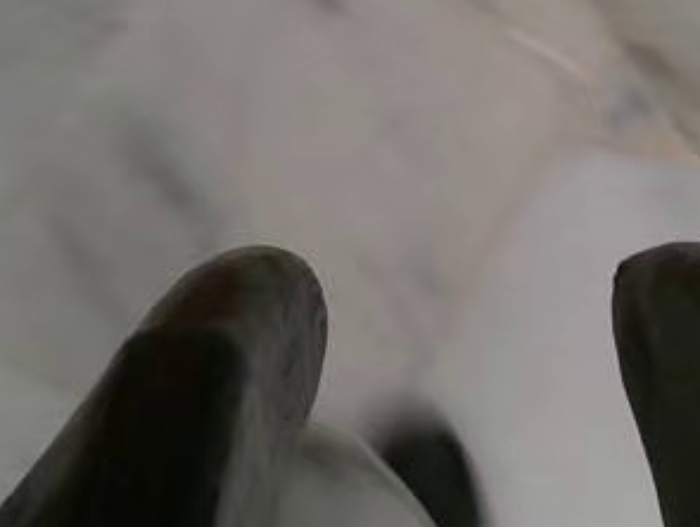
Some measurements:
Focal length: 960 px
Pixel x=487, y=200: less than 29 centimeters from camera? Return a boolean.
False

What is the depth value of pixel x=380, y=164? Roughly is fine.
Around 64 centimeters.

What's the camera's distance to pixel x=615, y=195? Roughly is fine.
Around 61 centimeters.

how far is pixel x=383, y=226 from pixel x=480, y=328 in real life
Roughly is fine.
Roughly 9 centimeters in a straight line.

